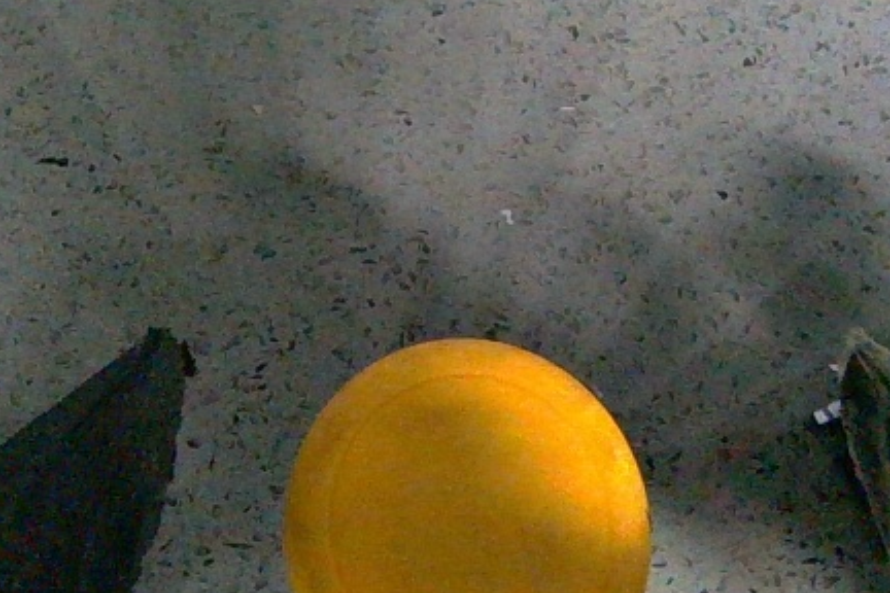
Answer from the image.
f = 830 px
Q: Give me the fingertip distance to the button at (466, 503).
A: 25 mm
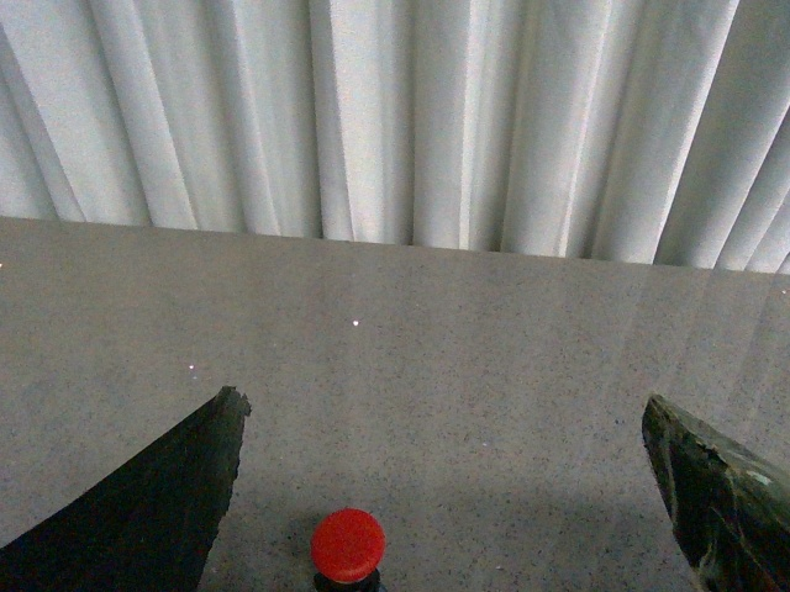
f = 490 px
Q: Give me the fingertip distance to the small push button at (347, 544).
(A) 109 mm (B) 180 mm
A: B
